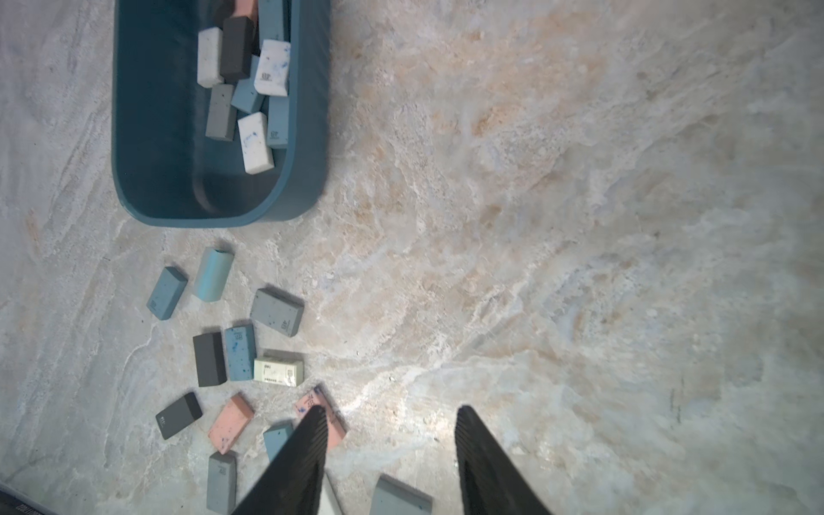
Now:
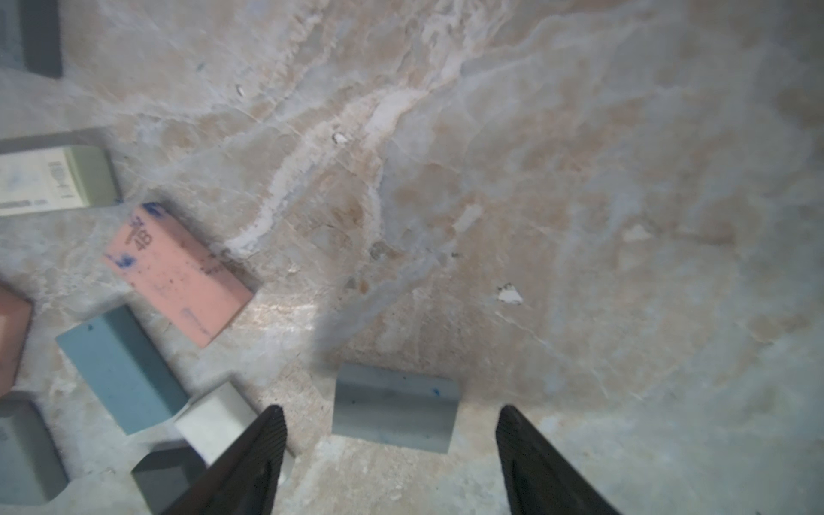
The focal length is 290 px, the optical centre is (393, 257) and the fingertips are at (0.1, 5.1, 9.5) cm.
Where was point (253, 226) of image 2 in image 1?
[352, 404]
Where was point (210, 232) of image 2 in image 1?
[334, 402]
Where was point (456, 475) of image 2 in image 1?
out of view
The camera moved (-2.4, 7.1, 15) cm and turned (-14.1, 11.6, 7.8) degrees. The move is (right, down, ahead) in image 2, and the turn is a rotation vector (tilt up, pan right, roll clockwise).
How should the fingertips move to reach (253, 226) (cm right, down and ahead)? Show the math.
Match in image 1: (352, 404)
Lens distortion: small, but non-square pixels can throw off triangulation
Estimated depth ≈ 10.2 cm
Right of the camera = (x - centre x) * depth / focal length = (253 - 393) * 10.2 / 290 = -4.9 cm
Down from the camera = (y - centre y) * depth / focal length = (226 - 257) * 10.2 / 290 = -1.1 cm
From the fingertips = (right, down, depth) - fingertips = (-4.9, -1.1, 10.2) - (0.1, 5.1, 9.5) = (-5.0, -6.2, 0.7) cm
Is that point where the fingertips would close? no
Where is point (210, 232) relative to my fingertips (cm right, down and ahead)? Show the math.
Match in image 1: (334, 402)
Lens distortion: small, but non-square pixels can throw off triangulation
Estimated depth ≈ 10.3 cm
Right of the camera = (x - centre x) * depth / focal length = (210 - 393) * 10.3 / 290 = -6.5 cm
Down from the camera = (y - centre y) * depth / focal length = (232 - 257) * 10.3 / 290 = -0.9 cm
From the fingertips = (right, down, depth) - fingertips = (-6.5, -0.9, 10.3) - (0.1, 5.1, 9.5) = (-6.6, -6.0, 0.8) cm
Is that point where the fingertips would close? no
